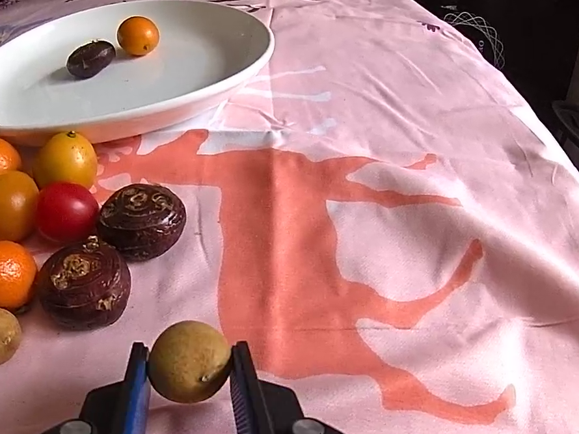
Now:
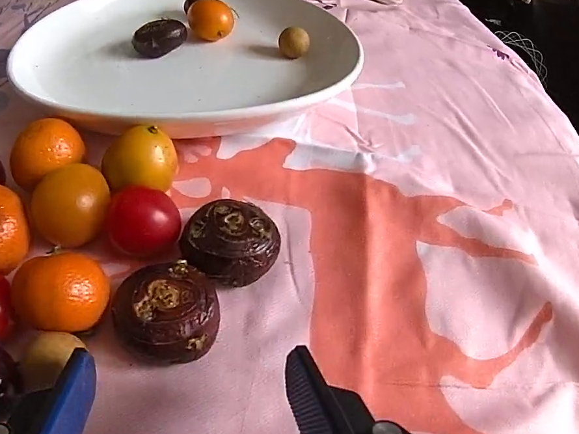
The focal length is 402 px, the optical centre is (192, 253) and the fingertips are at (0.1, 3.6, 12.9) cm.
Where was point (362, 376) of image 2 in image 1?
[271, 326]
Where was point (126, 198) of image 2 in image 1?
[48, 192]
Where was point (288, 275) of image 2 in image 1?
[198, 244]
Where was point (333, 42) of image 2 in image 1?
[246, 37]
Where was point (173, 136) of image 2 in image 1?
[95, 140]
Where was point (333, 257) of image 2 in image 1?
[241, 224]
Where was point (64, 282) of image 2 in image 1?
out of view
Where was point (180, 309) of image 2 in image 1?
[89, 276]
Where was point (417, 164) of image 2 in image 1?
[331, 134]
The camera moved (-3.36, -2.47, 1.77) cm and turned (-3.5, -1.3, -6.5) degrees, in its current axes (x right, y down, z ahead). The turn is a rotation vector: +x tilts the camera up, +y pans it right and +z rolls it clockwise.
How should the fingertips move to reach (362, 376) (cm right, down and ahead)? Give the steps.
In image 1: (271, 326)
Lens distortion: too large to triangulate
Estimated depth ≈ 14.0 cm
Right of the camera ≈ 6.6 cm
Down from the camera ≈ 4.7 cm
From the fingertips = (right, down, depth) − fingertips = (6.6, 4.7, 14.0) − (0.1, 3.6, 12.9) = (6.5, 1.1, 1.1) cm
Is that point where the fingertips would close? no
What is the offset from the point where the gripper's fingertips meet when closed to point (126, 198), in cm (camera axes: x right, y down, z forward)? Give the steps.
In image 1: (48, 192)
Lens distortion: too large to triangulate
Estimated depth ≈ 16.5 cm
Right of the camera = (x − centre x) × depth / focal length = (126 − 192) × 16.5 / 402 = -2.7 cm
Down from the camera = (y − centre y) × depth / focal length = (198 − 253) × 16.5 / 402 = -2.3 cm
From the fingertips = (right, down, depth) − fingertips = (-2.7, -2.3, 16.5) − (0.1, 3.6, 12.9) = (-2.8, -5.9, 3.6) cm
Is that point where the fingertips would close? no
